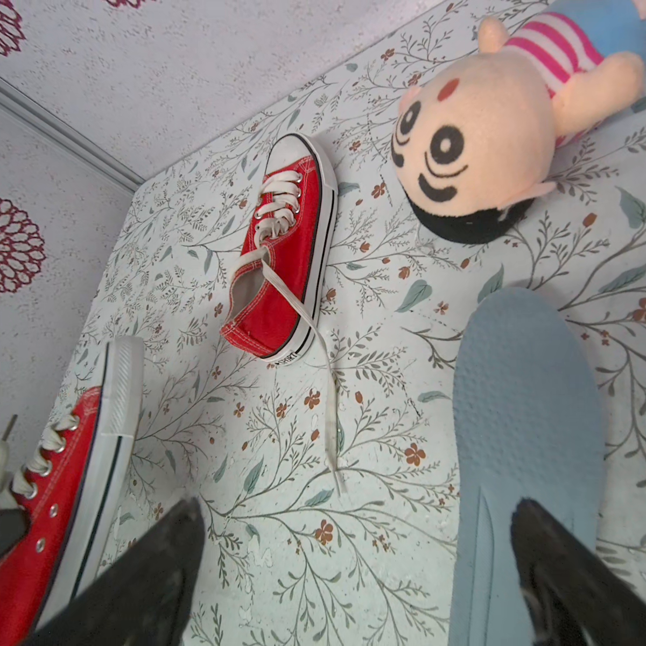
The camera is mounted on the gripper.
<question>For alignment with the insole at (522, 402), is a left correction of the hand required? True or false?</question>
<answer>false</answer>
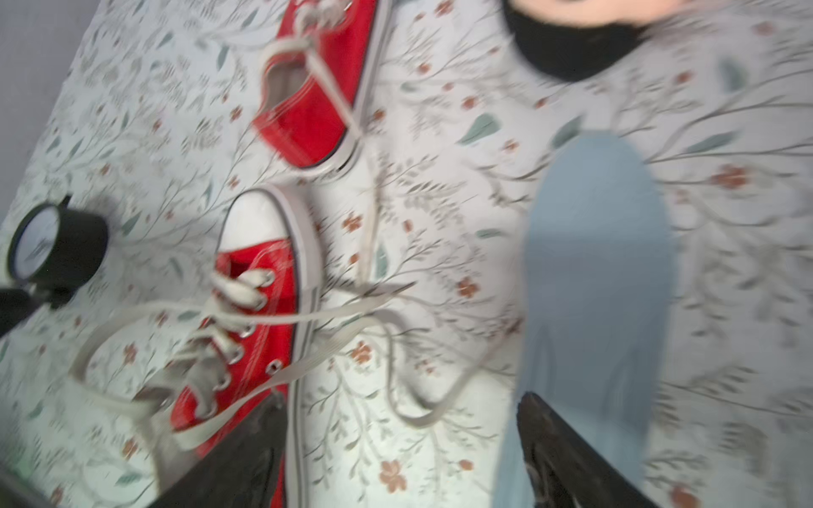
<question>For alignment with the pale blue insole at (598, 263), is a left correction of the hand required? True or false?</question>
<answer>false</answer>
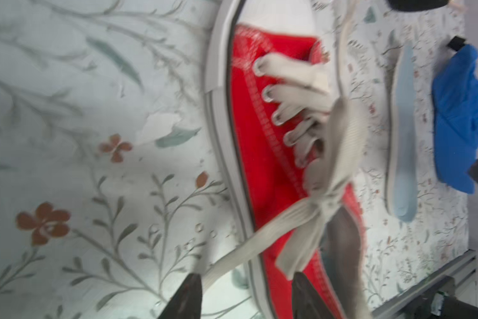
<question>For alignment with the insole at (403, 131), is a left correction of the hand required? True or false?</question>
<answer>false</answer>
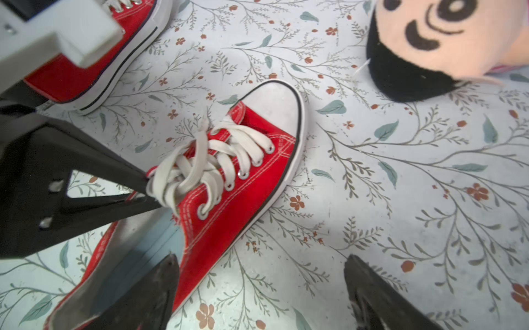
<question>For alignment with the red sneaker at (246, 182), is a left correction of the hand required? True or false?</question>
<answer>true</answer>
